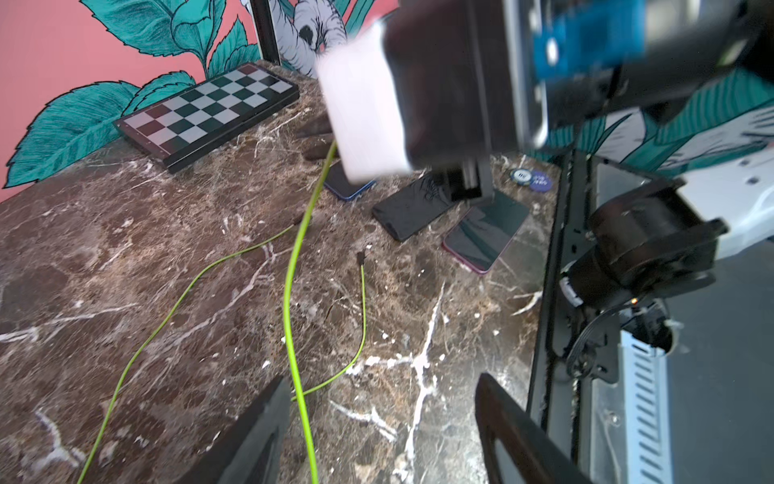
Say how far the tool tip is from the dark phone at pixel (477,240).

approx. 32.7 cm

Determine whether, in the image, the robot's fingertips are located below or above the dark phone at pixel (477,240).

below

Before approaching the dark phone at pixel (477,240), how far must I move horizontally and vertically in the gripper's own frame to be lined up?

right 13.8 cm; down 9.5 cm

